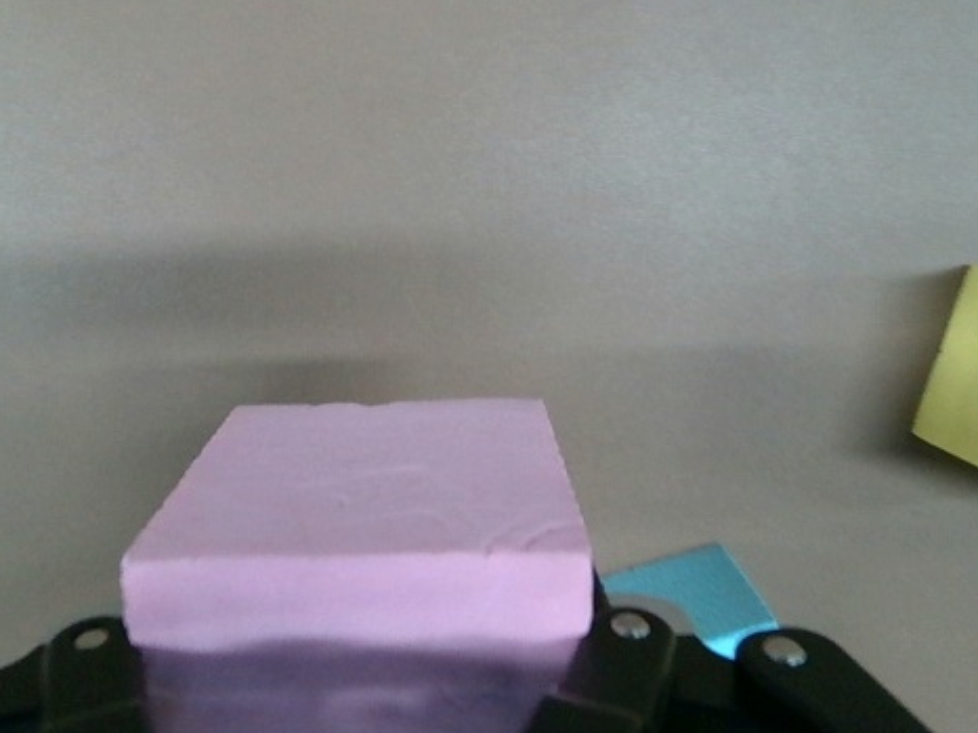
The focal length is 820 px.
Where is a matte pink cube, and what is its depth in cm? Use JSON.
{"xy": [412, 526], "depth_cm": 11.3}
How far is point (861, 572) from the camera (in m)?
0.283
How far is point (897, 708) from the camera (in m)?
0.094
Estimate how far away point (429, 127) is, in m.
0.285
